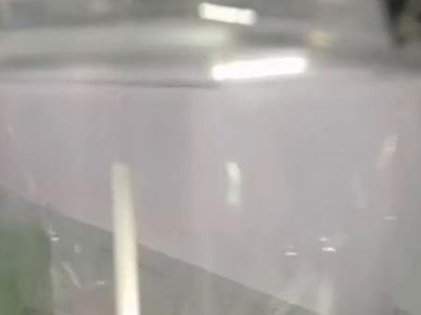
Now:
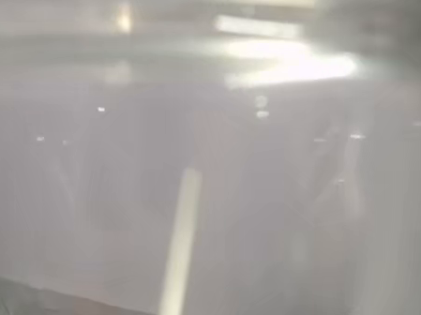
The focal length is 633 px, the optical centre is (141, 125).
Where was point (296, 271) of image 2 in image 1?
moved
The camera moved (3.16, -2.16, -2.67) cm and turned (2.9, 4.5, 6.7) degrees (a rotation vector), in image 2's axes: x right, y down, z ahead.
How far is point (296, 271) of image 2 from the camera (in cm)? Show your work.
Match in image 1: it moved, so can't triangulate
Estimated depth ≈ 5.4 cm
